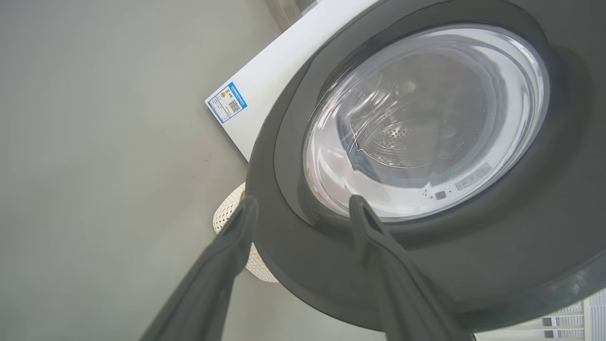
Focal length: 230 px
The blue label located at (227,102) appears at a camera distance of 63 cm.
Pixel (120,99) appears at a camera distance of 45 cm.
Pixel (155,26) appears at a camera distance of 54 cm.
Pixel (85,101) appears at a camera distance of 40 cm.
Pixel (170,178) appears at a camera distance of 51 cm.
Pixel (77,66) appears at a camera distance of 40 cm.
